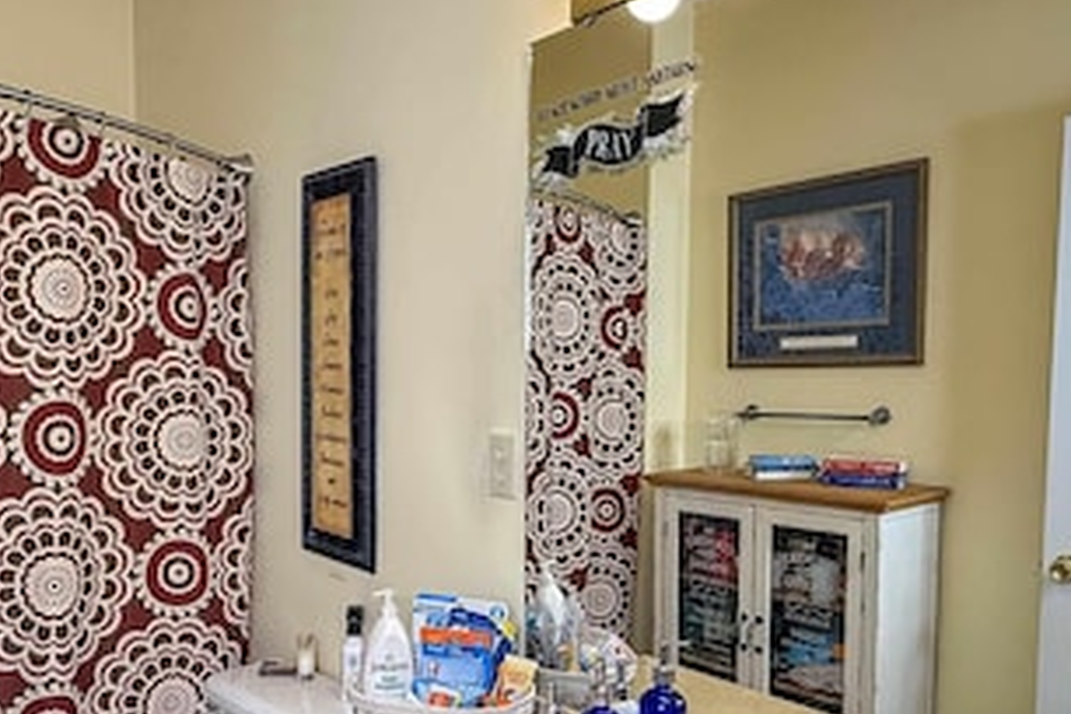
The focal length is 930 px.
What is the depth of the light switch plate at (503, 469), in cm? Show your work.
Opposite edges: (503, 429), (503, 500)
Physical size ≈ 12.3 cm
Size in the image = 500 - 429 = 71 px
Depth = focal length * physical size / size in the image = 930 * 12.3 / 71 = 161.1 cm
